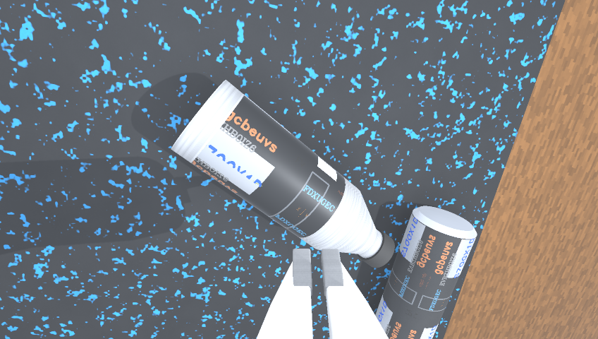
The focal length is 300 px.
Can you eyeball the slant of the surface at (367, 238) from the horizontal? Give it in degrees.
30°
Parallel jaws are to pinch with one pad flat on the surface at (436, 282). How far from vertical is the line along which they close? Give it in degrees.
15°
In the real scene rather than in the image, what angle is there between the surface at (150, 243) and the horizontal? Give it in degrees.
0°
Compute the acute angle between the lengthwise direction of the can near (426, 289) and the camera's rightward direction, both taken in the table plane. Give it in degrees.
77°
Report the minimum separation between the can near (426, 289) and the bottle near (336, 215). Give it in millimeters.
17 mm
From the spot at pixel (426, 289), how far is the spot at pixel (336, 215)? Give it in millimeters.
115 mm
